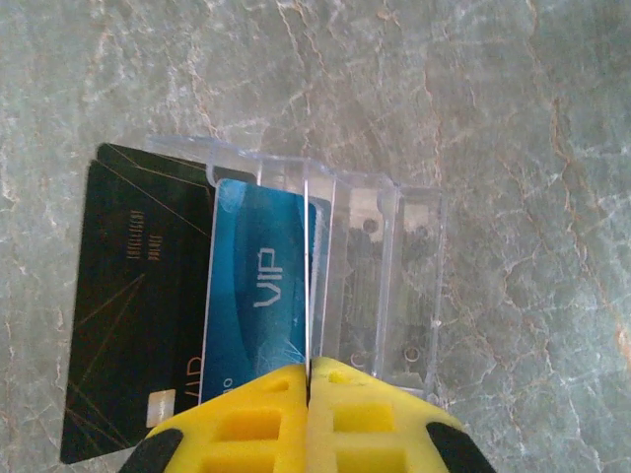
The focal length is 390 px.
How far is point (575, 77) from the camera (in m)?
0.184
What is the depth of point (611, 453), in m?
0.175
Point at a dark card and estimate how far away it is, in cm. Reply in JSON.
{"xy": [148, 216], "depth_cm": 11.8}
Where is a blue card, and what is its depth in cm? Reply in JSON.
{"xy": [254, 317], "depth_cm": 13.3}
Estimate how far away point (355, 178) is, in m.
0.205
